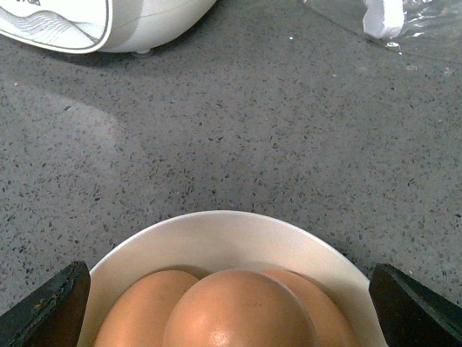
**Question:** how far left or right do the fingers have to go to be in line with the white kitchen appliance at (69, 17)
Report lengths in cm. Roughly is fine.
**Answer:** That's 9 centimeters to the left.

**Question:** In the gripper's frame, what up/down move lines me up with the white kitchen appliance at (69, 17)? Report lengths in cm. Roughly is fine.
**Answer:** Shift 6 centimeters up.

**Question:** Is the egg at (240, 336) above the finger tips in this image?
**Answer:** No.

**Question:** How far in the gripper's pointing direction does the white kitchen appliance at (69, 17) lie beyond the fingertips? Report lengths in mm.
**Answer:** 168 millimeters ahead.

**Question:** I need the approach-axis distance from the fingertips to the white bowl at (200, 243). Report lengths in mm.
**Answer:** 35 millimeters more.

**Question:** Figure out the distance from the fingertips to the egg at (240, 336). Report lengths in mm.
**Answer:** The gap is 26 millimeters.

